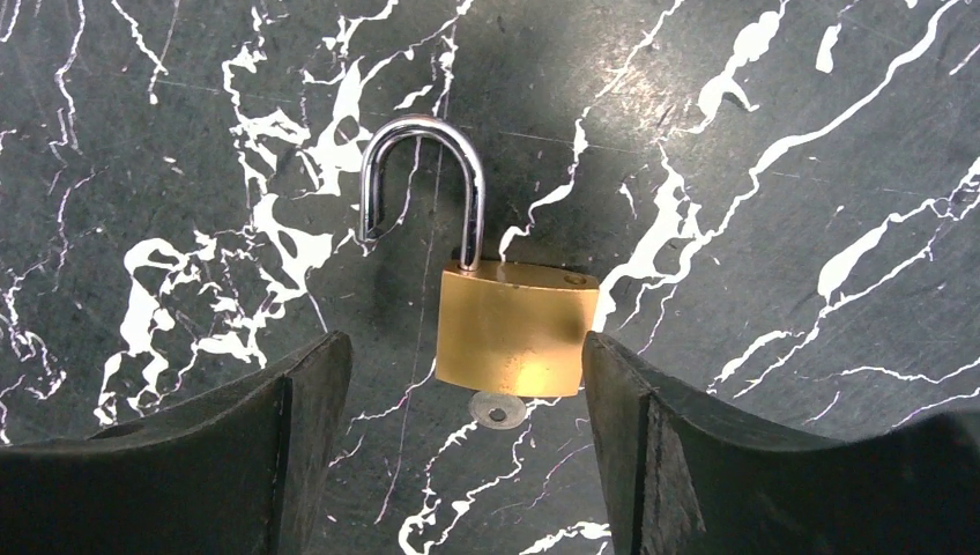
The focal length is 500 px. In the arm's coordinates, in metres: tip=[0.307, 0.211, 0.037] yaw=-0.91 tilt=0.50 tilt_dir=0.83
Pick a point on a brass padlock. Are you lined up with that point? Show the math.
Brass padlock: at (516, 330)
Spot straight below the gripper: (466, 334)
Offset right in the picture ≈ 0.015 m
Offset up in the picture ≈ 0.003 m
Picture right, in the arm's axes = (cos(yaw), sin(yaw)) = (cos(-0.91), sin(-0.91)) = (0.614, -0.790)
Picture up, in the arm's axes = (-sin(yaw), cos(yaw)) = (0.790, 0.614)
Move = offset right × picture right + offset up × picture up = 0.015 × (0.614, -0.790) + 0.003 × (0.790, 0.614) = (0.012, -0.010) m
New position = tip + move = (0.307, 0.211) + (0.012, -0.010) = (0.319, 0.201) m
Length of the move = √(0.012² + (-0.010)²) = 0.016 m
Lined up (within 0.02 m)? 0.016 < 0.02, so yes
